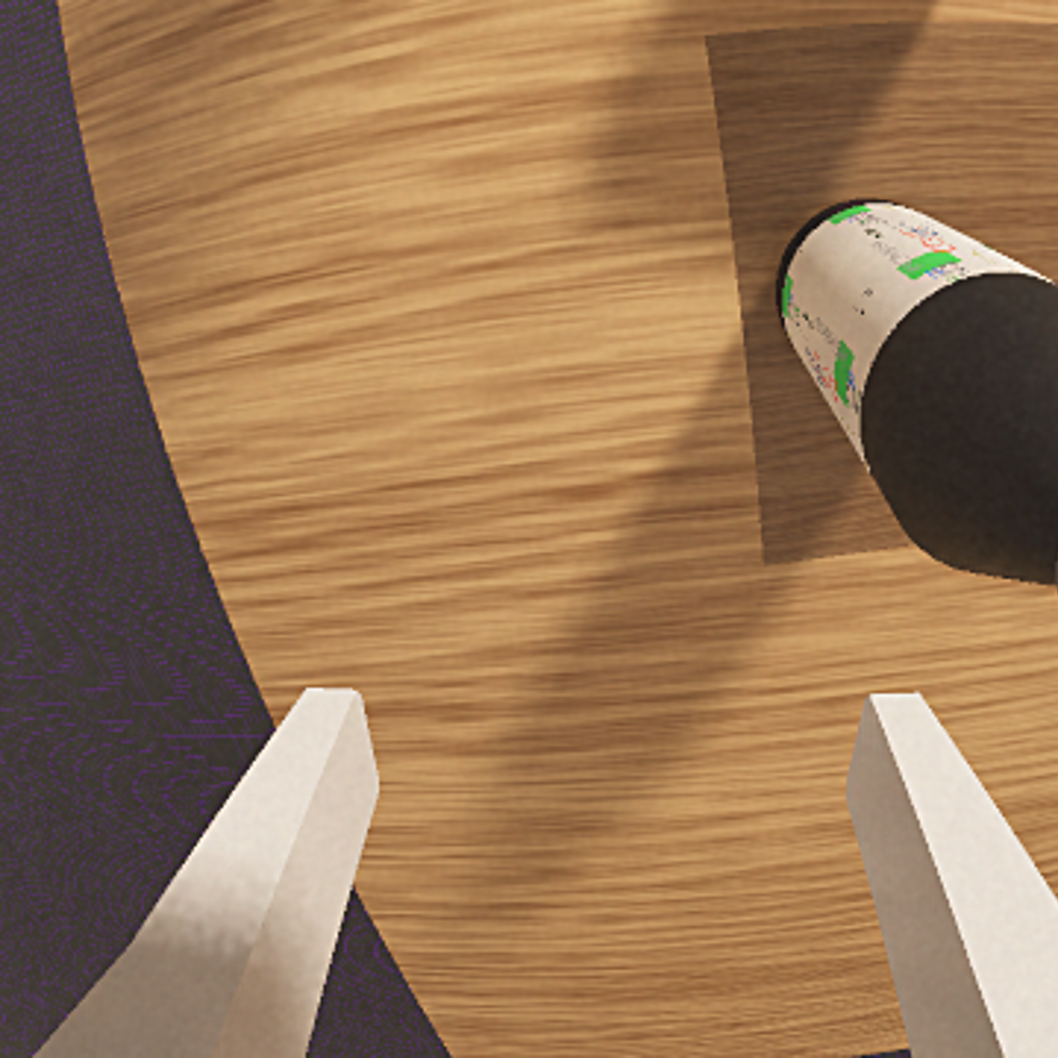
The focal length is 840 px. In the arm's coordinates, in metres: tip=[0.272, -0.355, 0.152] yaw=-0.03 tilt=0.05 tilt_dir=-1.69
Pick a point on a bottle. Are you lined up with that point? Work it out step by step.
Bottle: at (1003, 424)
Spot straight below the gripper: (618, 276)
Offset right in the image ≈ 0.072 m
Offset up in the image ≈ 0.012 m, ignoring height (the point only appears below the landing spot because of the viewpoint)
Image right, in the arm's axes = (cos(yaw), sin(yaw)) = (cos(-0.03), sin(-0.03)) = (1.000, -0.030)
Image up, in the arm's axes = (-sin(yaw), cos(yaw)) = (0.030, 1.000)
Move = offset right × image right + offset up × image up = 0.072 × (1.000, -0.030) + 0.012 × (0.030, 1.000) = (0.072, 0.010) m
Goal = tip + move = (0.272, -0.355) + (0.072, 0.010) = (0.344, -0.345) m
Length of the move = √(0.072² + 0.010²) = 0.073 m
Lined up (within 0.02 m)? 0.073 ≥ 0.02, so no
